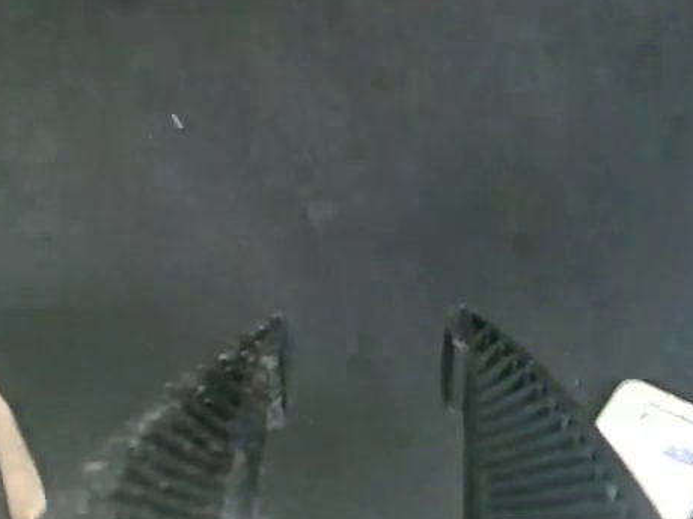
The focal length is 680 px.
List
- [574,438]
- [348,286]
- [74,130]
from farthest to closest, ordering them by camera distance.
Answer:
[348,286] → [74,130] → [574,438]

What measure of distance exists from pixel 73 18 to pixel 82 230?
0.192 feet

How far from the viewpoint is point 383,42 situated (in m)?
0.20

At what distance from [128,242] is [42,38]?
0.197ft

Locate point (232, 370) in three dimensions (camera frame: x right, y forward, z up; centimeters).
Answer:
(-1.9, 11.4, -1.9)

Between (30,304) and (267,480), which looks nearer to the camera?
(30,304)

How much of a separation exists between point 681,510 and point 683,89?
7.16 inches

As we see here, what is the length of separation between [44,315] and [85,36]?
0.08 m

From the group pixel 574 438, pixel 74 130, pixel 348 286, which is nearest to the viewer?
pixel 574 438

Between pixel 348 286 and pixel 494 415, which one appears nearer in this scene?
pixel 494 415

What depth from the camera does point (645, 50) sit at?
0.748 ft

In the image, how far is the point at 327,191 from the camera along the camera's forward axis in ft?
0.71

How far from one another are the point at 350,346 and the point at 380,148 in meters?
0.07

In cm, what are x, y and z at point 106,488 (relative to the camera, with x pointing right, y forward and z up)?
(-3.0, 8.8, -2.9)

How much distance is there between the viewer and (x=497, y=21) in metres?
0.21

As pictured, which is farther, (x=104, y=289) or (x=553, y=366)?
(x=553, y=366)

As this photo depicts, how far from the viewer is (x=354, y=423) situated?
245mm

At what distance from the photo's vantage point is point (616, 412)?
273mm

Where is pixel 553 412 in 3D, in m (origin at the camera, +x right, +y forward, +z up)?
(0.031, 0.102, -0.023)

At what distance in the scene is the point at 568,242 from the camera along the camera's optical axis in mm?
244

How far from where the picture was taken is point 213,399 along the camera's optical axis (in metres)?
0.11

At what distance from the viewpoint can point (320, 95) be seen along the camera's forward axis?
205 mm

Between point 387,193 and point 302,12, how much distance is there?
0.06 m
